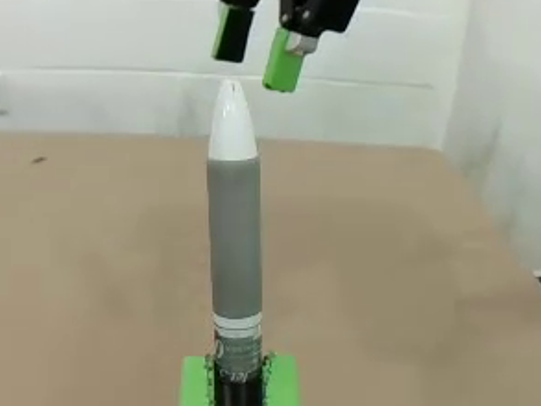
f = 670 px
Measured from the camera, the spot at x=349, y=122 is 170.6 cm away.
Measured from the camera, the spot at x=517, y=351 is 46.6 cm away.
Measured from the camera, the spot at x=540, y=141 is 176.7 cm away.
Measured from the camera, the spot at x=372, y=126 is 171.4 cm away.
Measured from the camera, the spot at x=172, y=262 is 52.1 cm away.
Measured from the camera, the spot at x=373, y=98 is 167.8 cm away.
